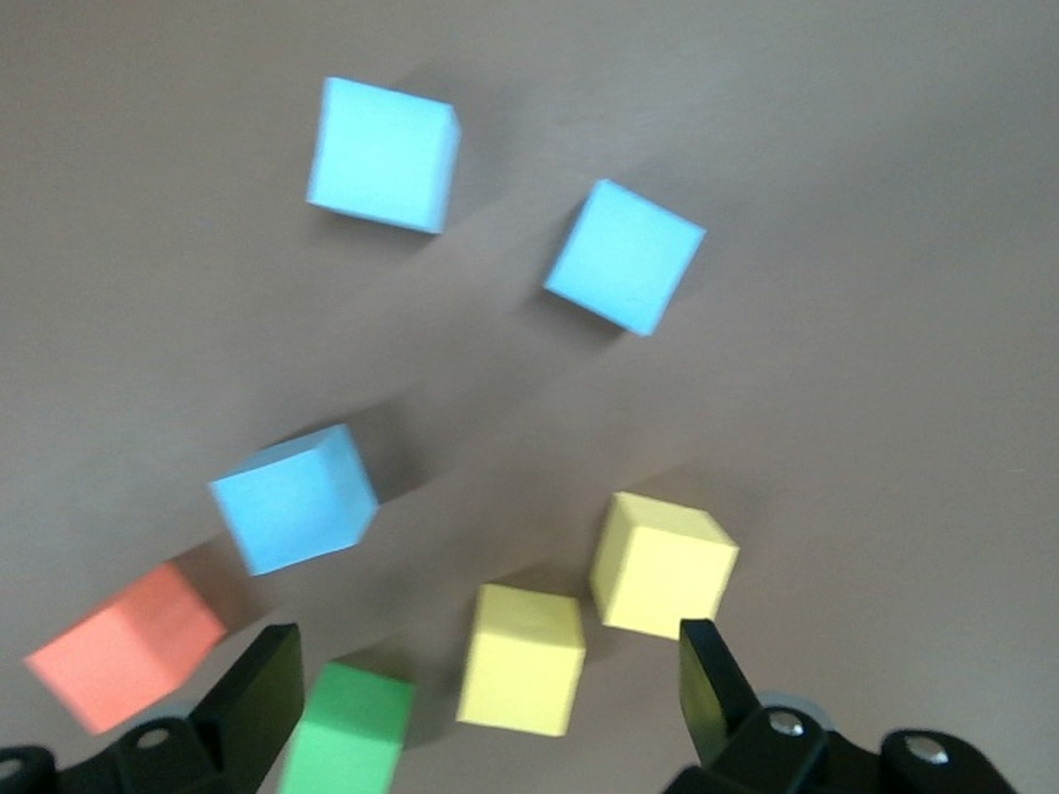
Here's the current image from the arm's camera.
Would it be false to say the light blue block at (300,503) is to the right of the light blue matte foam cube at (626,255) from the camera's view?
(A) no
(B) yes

B

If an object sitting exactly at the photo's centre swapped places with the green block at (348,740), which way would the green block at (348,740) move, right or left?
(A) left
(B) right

B

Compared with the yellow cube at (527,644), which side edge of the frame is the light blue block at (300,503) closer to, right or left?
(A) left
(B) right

A

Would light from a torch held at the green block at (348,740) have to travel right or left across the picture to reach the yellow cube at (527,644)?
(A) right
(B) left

A

